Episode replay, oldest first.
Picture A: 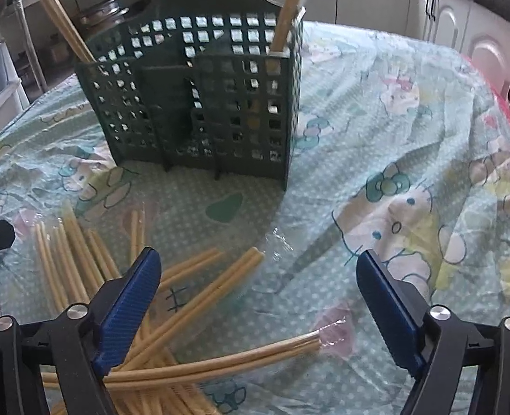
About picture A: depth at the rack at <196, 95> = 18.7 cm.
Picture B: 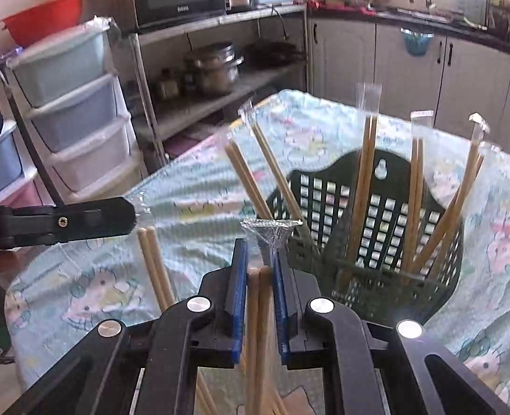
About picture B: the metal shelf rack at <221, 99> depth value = 115.8 cm.
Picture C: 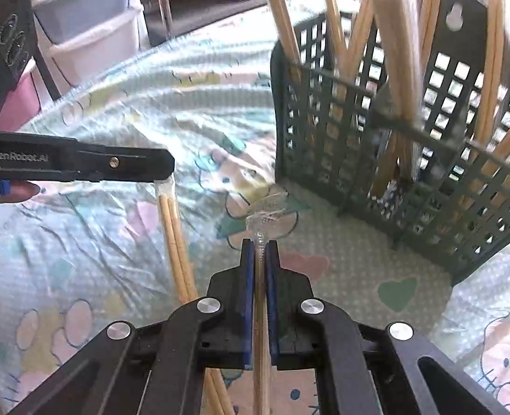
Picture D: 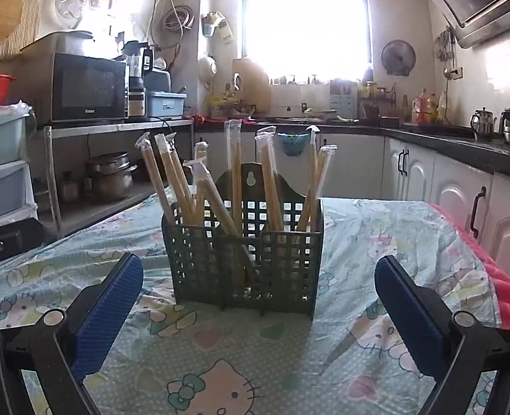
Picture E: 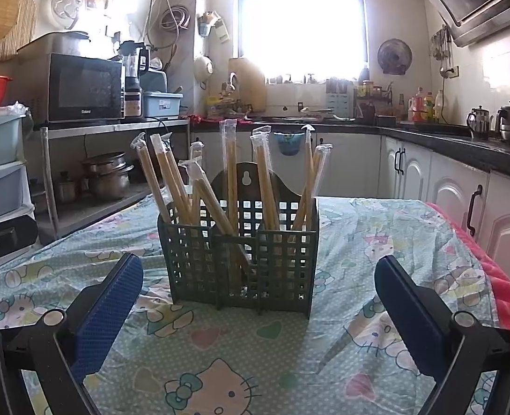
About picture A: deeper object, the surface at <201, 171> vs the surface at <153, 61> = The surface at <201, 171>.
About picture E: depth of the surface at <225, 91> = 193.0 cm.
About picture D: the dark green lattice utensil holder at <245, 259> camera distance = 30.7 cm.
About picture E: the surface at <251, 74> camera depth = 215.0 cm.
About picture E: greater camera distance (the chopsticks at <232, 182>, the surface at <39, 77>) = The surface at <39, 77>.
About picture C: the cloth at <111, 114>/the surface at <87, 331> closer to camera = The surface at <87, 331>.
